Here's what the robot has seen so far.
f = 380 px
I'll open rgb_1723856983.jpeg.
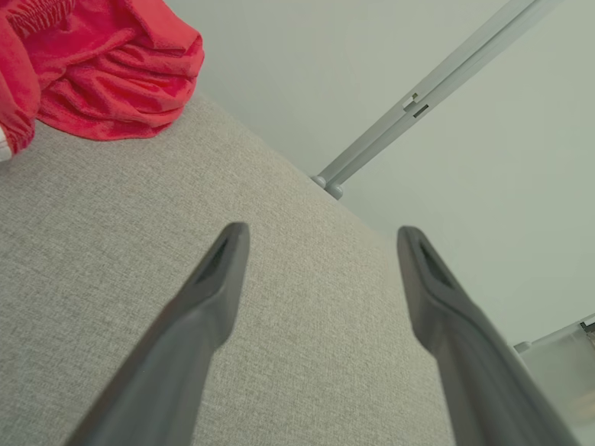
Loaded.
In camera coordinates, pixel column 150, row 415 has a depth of 5.9 cm.
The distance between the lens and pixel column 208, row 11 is 60.2 cm.
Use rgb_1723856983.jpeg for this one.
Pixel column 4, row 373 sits 15.1 cm from the camera.
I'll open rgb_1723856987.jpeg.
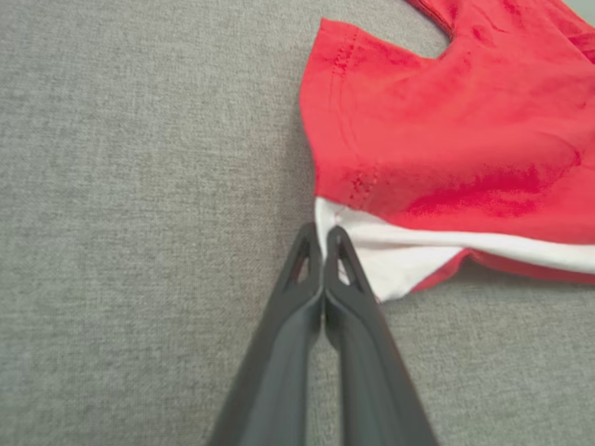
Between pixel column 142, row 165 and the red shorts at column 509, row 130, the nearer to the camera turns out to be pixel column 142, row 165.
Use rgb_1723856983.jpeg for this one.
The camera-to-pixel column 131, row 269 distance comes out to 21.2 cm.
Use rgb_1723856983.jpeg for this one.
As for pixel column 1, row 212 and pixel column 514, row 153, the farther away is pixel column 514, row 153.
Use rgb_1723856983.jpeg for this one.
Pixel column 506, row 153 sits 76.2 cm from the camera.
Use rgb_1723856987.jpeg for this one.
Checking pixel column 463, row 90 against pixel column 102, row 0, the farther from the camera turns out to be pixel column 463, row 90.
